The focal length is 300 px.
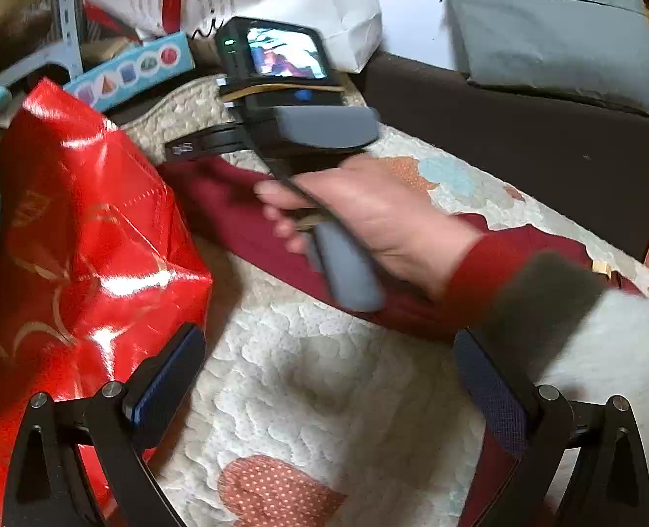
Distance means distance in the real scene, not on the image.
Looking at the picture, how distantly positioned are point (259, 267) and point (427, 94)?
0.365 m

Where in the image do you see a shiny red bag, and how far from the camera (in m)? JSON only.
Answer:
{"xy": [78, 245], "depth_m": 0.165}

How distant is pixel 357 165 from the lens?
186 millimetres

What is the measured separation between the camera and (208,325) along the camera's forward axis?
22.4 centimetres

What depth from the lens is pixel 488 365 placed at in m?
0.084

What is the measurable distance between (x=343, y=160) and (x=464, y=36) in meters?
0.357

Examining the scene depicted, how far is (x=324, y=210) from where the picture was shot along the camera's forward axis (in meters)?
0.189

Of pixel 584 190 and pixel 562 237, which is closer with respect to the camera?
pixel 562 237

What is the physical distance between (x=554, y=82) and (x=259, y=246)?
45.7cm

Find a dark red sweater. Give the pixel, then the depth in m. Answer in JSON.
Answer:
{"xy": [234, 215], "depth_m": 0.282}

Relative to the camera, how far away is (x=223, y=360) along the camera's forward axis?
212mm

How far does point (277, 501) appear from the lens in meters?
0.159

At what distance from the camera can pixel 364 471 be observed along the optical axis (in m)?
0.180

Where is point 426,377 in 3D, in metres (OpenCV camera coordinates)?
(0.083, 0.095, 0.227)

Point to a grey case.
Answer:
[548,15]

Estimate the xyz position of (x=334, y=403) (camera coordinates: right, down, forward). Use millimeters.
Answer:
(7, 105, 209)

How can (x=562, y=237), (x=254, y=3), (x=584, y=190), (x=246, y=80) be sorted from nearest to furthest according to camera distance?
(x=246, y=80) < (x=254, y=3) < (x=562, y=237) < (x=584, y=190)

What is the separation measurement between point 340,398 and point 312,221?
13.2 centimetres

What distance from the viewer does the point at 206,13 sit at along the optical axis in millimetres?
257

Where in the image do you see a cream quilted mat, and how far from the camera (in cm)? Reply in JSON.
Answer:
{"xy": [322, 397], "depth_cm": 21.0}

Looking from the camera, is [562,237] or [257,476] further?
[562,237]
